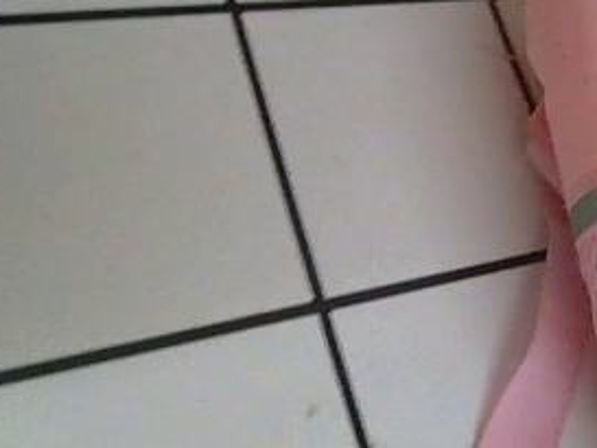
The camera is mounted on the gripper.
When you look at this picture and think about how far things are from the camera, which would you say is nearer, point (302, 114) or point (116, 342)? point (116, 342)
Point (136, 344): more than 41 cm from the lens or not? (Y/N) N
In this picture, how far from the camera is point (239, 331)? 24.1 cm
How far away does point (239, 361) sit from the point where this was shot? 23.8 cm
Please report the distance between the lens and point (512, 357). 26.5 cm
